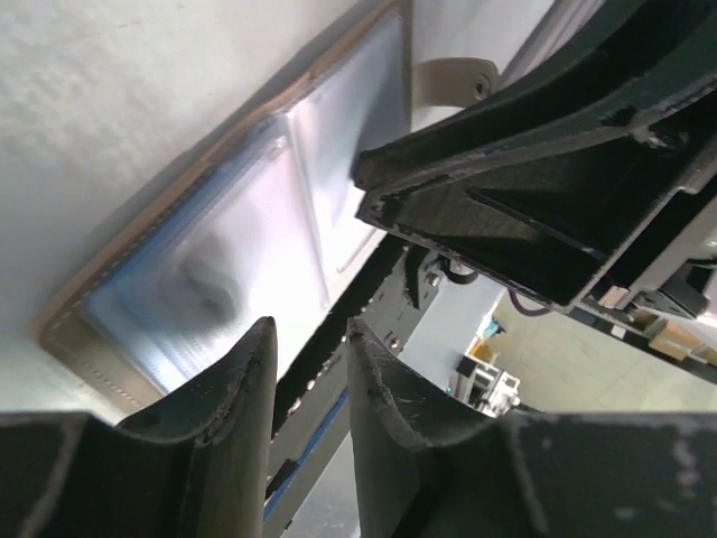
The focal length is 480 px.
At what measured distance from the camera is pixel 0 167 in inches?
3.22

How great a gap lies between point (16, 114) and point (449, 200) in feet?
0.407

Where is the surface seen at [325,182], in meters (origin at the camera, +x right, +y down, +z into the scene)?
(-0.012, -0.031, 0.171)

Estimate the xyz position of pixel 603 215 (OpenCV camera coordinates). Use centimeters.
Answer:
(8.1, -1.8, 16.7)

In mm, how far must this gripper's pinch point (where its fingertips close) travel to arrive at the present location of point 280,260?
30

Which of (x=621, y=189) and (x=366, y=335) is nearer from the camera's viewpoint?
(x=366, y=335)

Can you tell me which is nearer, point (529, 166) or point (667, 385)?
point (529, 166)

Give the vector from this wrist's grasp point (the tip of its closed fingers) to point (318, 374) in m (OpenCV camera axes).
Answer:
(-0.007, 0.040, 0.117)

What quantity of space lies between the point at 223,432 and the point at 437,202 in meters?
0.118

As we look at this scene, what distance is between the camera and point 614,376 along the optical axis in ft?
14.138

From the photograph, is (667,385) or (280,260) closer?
(280,260)

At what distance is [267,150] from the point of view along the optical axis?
0.135 metres

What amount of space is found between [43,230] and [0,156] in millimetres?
18

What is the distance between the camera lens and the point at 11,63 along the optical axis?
0.077 meters

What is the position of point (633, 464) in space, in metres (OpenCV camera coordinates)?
(0.018, 0.013, 0.033)

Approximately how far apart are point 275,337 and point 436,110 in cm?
15.1

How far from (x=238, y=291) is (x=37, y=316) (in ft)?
0.199

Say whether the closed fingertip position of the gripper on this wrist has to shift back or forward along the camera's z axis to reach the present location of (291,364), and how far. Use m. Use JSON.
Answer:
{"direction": "forward", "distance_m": 0.099}

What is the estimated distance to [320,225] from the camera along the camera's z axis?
18.1cm

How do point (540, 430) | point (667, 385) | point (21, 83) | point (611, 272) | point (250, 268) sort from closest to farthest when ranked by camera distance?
point (540, 430) < point (21, 83) < point (250, 268) < point (611, 272) < point (667, 385)

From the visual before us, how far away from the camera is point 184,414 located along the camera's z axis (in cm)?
7.3

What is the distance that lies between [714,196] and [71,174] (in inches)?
6.96

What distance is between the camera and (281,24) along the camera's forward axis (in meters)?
0.129

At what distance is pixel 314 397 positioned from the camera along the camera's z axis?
0.275 metres

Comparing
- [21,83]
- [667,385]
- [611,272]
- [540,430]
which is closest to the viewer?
[540,430]

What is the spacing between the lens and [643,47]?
0.176m

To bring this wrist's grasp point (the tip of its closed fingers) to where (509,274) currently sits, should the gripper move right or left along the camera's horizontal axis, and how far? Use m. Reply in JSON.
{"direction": "right", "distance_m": 0.068}
